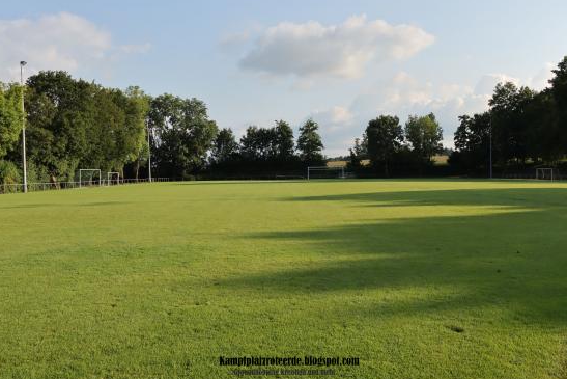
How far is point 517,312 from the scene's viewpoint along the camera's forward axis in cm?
531

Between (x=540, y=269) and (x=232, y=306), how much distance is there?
4731 millimetres

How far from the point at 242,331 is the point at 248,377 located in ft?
3.05

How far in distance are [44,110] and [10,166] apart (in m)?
9.64

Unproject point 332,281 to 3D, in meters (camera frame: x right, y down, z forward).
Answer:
(0.66, 1.26, 6.84)

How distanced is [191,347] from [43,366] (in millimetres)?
1198

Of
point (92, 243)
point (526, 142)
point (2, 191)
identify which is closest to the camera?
point (92, 243)

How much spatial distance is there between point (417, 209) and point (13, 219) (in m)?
14.2

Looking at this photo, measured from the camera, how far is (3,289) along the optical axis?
6.72m

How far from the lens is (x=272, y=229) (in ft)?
42.2

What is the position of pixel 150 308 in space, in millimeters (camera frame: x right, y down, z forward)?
(-1499, 1348, 5699)

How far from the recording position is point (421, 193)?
29.8 metres

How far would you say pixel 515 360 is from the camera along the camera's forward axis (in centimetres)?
409

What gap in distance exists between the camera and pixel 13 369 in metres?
4.09

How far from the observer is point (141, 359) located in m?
4.23

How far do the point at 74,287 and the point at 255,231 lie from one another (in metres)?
6.25

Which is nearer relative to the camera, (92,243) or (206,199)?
(92,243)

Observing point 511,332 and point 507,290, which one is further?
point 507,290

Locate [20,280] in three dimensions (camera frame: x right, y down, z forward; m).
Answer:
(-3.76, 1.30, 7.21)

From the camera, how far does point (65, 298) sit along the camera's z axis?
6201 mm

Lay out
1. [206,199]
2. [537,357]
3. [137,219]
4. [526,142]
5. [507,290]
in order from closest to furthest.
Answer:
[537,357] → [507,290] → [137,219] → [206,199] → [526,142]

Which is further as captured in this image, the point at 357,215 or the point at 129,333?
the point at 357,215

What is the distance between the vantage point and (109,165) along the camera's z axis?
227ft
